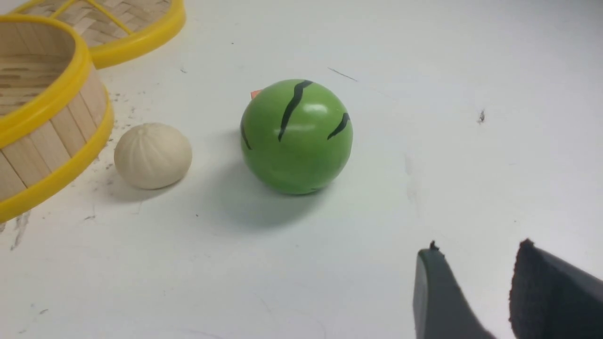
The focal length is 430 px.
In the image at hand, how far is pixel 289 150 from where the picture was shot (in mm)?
244

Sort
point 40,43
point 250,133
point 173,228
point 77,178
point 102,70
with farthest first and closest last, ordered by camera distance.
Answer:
point 102,70, point 40,43, point 77,178, point 173,228, point 250,133

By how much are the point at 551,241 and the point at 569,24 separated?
29.1 cm

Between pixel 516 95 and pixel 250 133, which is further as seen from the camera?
pixel 516 95

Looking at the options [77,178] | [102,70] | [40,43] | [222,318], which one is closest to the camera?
[222,318]

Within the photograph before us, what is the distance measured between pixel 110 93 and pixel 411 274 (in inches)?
12.65

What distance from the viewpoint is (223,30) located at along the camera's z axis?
484 millimetres

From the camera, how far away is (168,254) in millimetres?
264

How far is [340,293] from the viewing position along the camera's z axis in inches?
9.26

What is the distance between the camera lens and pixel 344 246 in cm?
25.7

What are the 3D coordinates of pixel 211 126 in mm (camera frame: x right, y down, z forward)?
(-82, -42, 355)

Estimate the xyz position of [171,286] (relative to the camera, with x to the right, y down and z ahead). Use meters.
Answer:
(-0.080, 0.063, 0.247)

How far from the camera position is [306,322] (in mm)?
225

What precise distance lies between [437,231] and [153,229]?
18.1cm

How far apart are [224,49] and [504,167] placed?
0.301m

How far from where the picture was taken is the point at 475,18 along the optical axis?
1.513 ft

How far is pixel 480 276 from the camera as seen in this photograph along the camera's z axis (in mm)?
238

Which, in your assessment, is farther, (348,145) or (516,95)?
(516,95)

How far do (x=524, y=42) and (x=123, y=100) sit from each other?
0.384m

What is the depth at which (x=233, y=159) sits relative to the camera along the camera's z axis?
323 millimetres

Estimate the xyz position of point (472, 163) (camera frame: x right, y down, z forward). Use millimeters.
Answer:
(114, -10, 302)

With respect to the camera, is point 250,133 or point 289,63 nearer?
point 250,133

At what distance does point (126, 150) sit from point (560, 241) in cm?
27.8
